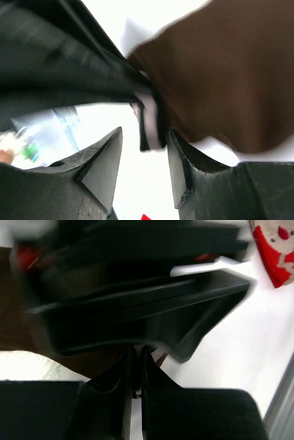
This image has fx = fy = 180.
In this image, the red-and-white sock seen at (276, 257) sits on the gripper's right.
The depth of the red-and-white sock seen at (276, 257) is 22.8 centimeters.
